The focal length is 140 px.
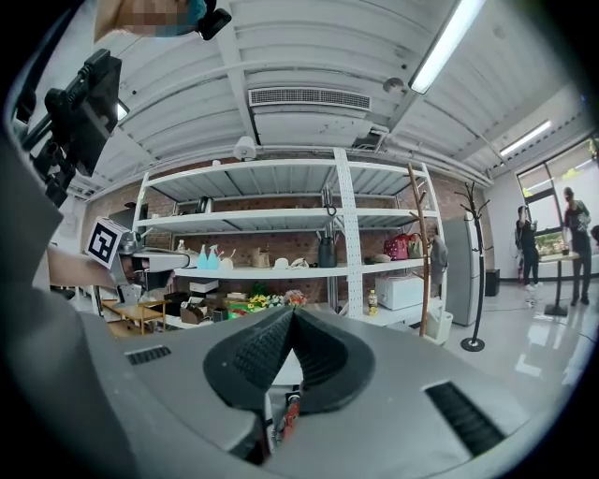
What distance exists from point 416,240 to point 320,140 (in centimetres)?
159.0

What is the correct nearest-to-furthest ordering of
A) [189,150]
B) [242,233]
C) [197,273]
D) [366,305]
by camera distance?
[197,273]
[366,305]
[242,233]
[189,150]

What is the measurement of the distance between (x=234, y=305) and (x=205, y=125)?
2.288 m

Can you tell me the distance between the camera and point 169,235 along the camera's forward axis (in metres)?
1.559

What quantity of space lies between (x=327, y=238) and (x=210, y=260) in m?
0.910

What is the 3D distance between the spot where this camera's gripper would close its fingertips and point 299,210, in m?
0.891

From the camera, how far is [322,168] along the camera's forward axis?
114.4 centimetres

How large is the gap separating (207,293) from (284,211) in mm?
1144

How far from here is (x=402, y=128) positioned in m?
1.471

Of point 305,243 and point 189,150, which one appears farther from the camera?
point 189,150

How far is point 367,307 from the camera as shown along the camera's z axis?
45.09 inches

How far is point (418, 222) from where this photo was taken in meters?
1.625

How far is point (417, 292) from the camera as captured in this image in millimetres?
977

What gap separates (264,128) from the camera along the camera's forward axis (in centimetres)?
134.3

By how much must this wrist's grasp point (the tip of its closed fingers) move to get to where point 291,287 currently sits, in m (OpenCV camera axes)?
(-0.052, 0.495, 1.423)

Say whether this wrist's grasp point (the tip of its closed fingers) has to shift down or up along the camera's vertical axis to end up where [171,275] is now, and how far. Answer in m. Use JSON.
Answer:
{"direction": "down", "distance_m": 0.025}

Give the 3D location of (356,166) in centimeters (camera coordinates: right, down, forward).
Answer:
(48.8, -59.1, 104.2)

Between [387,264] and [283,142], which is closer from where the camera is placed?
[387,264]

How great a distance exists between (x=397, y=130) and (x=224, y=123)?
2295 millimetres

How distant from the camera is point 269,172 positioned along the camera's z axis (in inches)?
46.19

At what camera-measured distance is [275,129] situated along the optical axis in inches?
54.12

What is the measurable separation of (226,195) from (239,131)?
1.007 meters

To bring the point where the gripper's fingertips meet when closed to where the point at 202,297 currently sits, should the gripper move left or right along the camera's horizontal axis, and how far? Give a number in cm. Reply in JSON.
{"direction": "left", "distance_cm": 92.6}

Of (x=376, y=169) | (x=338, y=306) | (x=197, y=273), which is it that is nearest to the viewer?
(x=197, y=273)

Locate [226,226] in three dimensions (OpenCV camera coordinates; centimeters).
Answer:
(-70.8, -11.8, 132.7)

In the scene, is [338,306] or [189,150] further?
[189,150]

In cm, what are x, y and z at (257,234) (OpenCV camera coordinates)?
(-44.8, -5.0, 159.1)
